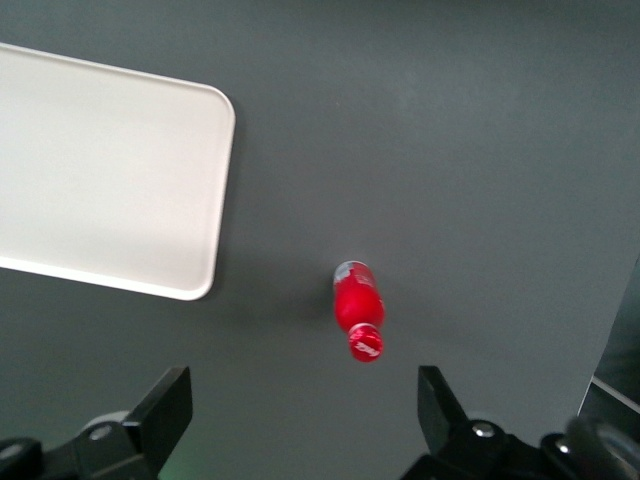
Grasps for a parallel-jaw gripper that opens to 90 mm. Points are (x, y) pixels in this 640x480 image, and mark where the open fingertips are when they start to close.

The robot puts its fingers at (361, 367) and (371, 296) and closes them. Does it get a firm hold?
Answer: Yes

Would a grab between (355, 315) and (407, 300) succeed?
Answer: No

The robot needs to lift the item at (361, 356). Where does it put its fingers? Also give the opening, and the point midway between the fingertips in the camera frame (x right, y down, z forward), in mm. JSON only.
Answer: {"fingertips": [[336, 338], [388, 325]], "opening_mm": 49, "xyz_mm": [35, 83, 351]}

